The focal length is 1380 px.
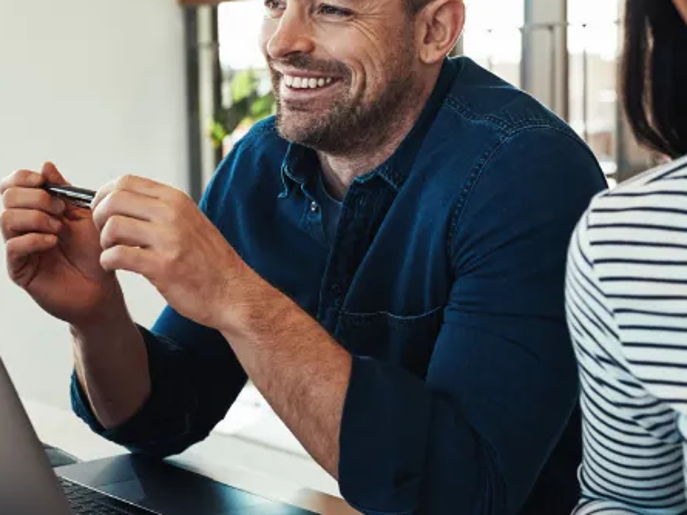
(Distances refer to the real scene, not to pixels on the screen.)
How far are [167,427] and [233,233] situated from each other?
31cm

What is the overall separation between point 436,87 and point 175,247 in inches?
19.3

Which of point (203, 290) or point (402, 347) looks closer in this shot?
point (203, 290)

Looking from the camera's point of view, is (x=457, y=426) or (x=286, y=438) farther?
(x=286, y=438)

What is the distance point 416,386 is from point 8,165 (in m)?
2.59

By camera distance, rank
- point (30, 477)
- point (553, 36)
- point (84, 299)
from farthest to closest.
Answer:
point (553, 36)
point (84, 299)
point (30, 477)

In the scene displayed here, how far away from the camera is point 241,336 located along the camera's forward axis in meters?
1.27

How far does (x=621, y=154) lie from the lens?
372cm

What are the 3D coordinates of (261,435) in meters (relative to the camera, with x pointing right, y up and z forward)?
(-0.21, -0.46, 3.57)

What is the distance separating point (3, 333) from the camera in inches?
144

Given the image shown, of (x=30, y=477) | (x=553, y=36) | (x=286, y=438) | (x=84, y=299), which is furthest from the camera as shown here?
(x=553, y=36)

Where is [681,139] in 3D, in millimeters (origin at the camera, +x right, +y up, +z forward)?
(292, 102, 1206)

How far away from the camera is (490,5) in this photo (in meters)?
4.03

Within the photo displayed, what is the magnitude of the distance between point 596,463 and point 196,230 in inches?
16.3

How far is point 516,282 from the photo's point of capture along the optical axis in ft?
4.42

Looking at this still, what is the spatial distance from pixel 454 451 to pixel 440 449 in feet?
0.05

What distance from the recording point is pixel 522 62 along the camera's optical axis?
4.23 meters

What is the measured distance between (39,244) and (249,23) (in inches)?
107

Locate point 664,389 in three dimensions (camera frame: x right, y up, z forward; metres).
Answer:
(0.24, -0.10, 1.05)

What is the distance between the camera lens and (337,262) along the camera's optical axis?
1572 mm

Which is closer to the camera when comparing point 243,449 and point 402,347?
point 402,347

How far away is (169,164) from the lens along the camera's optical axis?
4004 millimetres

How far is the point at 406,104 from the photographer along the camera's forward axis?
161cm
